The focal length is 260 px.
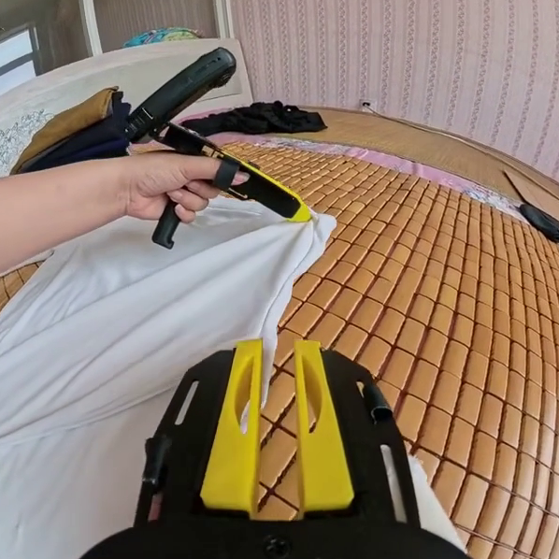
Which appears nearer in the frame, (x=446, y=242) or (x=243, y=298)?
(x=243, y=298)

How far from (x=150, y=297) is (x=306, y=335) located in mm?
160

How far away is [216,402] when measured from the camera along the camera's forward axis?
0.076m

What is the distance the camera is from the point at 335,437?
0.210ft

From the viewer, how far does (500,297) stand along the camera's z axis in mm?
240

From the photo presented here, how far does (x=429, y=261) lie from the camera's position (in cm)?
28.7

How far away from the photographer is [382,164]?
0.560 m

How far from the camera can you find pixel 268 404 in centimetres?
16.7

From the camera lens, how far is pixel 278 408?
0.536ft

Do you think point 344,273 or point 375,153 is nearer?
point 344,273

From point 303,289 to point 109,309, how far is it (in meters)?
0.200

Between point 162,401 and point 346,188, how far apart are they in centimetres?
41.7

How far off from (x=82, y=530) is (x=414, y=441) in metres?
0.242

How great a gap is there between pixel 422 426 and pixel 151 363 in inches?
8.37

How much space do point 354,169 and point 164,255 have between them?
40.1 centimetres

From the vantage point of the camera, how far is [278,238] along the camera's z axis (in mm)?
304

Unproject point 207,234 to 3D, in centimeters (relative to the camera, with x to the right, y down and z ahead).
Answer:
(-9.5, -6.2, 34.3)

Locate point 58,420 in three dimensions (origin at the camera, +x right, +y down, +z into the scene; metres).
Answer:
(-0.186, 0.104, 0.148)

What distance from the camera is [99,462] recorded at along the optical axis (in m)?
0.127

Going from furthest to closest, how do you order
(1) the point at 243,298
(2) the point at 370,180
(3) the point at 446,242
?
(2) the point at 370,180, (3) the point at 446,242, (1) the point at 243,298

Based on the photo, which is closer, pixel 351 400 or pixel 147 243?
pixel 351 400

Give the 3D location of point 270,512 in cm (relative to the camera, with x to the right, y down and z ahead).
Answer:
(-0.5, 13.4, 11.2)

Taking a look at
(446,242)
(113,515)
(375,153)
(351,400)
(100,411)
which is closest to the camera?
(351,400)
